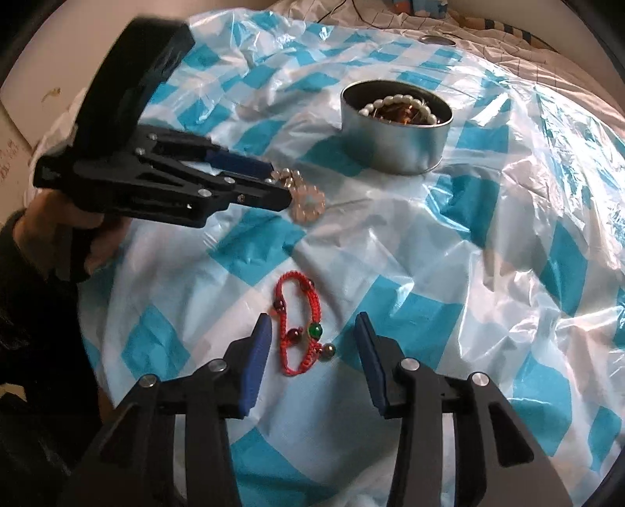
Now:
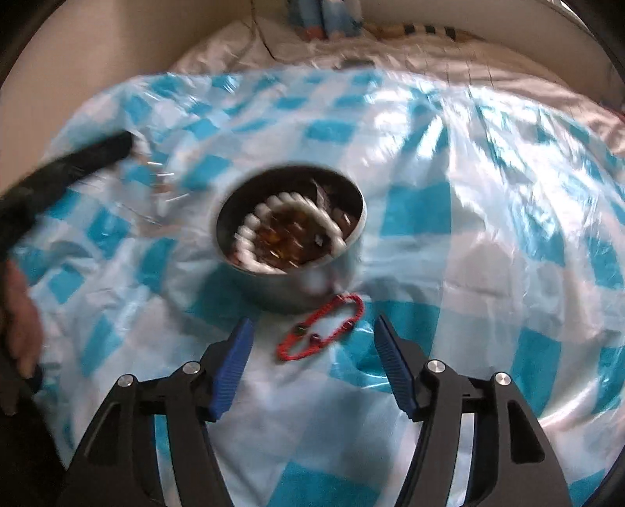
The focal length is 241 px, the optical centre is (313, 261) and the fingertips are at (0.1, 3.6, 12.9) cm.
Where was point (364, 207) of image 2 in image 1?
[451, 116]
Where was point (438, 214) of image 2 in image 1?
[498, 142]
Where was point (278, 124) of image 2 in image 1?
[375, 66]
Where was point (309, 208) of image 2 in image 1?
[416, 103]
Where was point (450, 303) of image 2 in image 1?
[507, 185]
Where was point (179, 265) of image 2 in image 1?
[291, 133]
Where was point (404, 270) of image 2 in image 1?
[474, 162]
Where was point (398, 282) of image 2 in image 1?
[470, 165]
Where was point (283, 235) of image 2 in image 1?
[396, 113]
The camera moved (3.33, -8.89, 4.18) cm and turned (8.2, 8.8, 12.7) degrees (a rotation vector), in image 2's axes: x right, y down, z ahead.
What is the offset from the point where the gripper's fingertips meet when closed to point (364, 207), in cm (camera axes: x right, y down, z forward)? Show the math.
Match in image 1: (451, 116)
Lens distortion: too large to triangulate
Estimated depth ≈ 13.7 cm
Right of the camera ≈ 3.0 cm
Down from the camera ≈ -3.2 cm
From the fingertips = (right, down, depth) − fingertips = (3.0, -3.2, 13.7) − (0.1, 3.6, 12.9) = (2.9, -6.8, 0.8) cm
Is that point where the fingertips would close? no
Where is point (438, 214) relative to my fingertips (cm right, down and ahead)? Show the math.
Match in image 1: (498, 142)
Lens distortion: too large to triangulate
Estimated depth ≈ 15.8 cm
Right of the camera ≈ 9.2 cm
Down from the camera ≈ -3.5 cm
From the fingertips = (right, down, depth) − fingertips = (9.2, -3.5, 15.8) − (0.1, 3.6, 12.9) = (9.1, -7.1, 2.9) cm
Is that point where the fingertips would close? no
